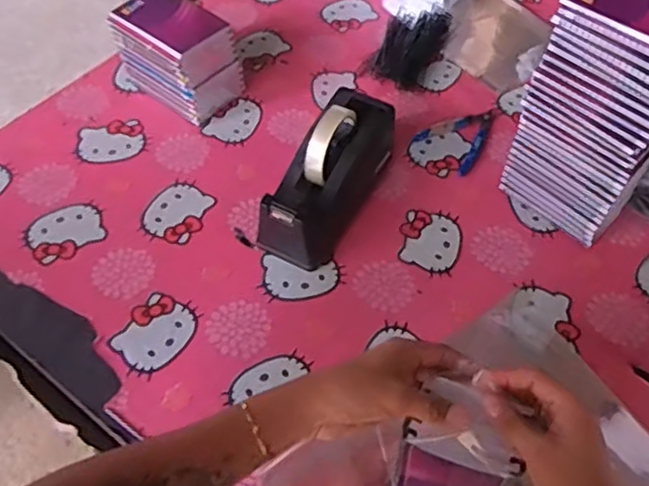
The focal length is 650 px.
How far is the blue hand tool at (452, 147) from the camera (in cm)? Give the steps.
Edges: (406, 152), (491, 131)
Physical size parallel to the image plane ≈ 11.5 cm
Size in the image = √((491 - 406)² + (152 - 131)²) = 88 px
Depth = focal length × physical size / size in the image = 650 × 11.5 / 88 = 84.9 cm
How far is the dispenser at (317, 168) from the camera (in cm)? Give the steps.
Edges: (374, 97), (278, 258)
Physical size parallel to the image plane ≈ 21.3 cm
Size in the image = √((374 - 278)² + (258 - 97)²) = 187 px
Depth = focal length × physical size / size in the image = 650 × 21.3 / 187 = 74.0 cm
